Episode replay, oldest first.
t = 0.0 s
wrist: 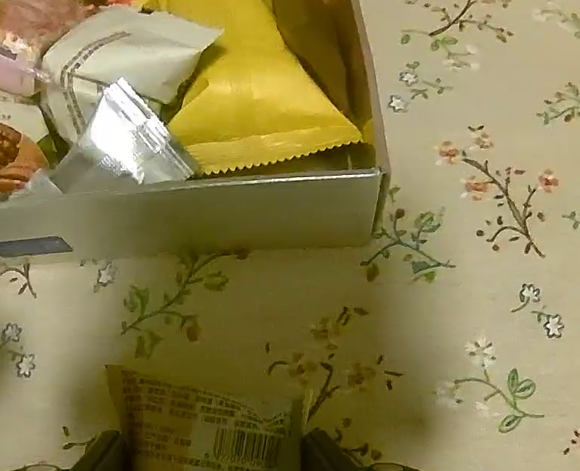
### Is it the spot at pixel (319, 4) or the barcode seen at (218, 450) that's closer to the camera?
the barcode seen at (218, 450)

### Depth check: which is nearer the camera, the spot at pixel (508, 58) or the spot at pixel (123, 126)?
the spot at pixel (123, 126)

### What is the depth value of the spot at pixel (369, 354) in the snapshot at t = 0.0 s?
19.0 centimetres

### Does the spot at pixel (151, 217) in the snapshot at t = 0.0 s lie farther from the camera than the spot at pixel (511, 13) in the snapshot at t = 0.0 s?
no

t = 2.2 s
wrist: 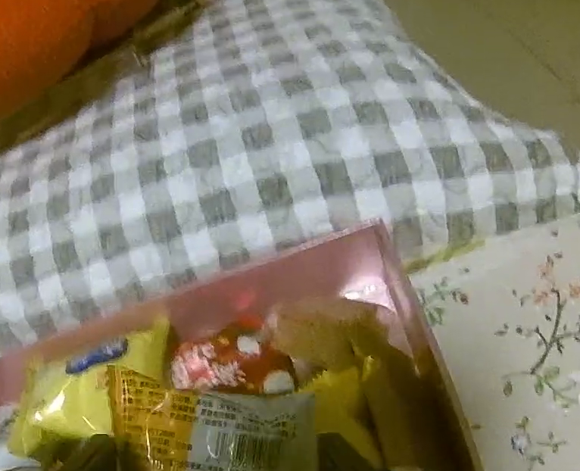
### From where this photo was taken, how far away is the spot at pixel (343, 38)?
35.6 centimetres

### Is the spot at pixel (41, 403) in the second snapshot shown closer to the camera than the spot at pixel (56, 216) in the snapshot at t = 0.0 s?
no

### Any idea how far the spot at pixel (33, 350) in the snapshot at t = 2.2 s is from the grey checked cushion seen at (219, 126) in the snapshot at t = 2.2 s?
16.2 centimetres

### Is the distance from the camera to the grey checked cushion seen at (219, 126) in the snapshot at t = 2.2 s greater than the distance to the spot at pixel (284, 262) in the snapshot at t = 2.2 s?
yes

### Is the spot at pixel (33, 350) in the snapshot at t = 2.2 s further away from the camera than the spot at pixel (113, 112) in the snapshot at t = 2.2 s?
no

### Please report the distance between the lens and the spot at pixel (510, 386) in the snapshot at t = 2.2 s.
23.5 centimetres

